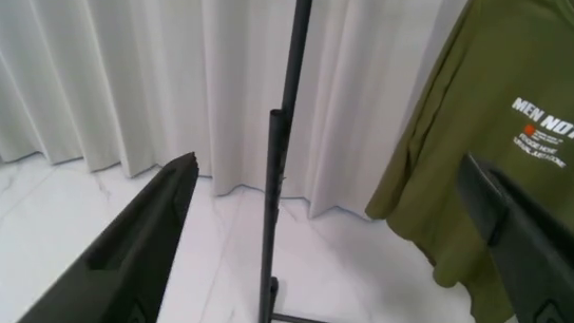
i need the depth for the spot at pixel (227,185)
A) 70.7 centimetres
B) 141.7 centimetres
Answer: B)
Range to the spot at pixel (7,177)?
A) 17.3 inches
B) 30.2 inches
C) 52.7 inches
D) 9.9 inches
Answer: C)
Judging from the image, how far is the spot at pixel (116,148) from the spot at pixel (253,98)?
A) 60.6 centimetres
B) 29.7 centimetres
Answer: A)
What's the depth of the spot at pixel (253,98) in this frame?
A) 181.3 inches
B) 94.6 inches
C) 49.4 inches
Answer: C)
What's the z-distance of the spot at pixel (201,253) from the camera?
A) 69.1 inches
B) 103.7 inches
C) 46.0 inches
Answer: C)
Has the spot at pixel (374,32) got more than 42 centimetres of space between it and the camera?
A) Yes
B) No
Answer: A)
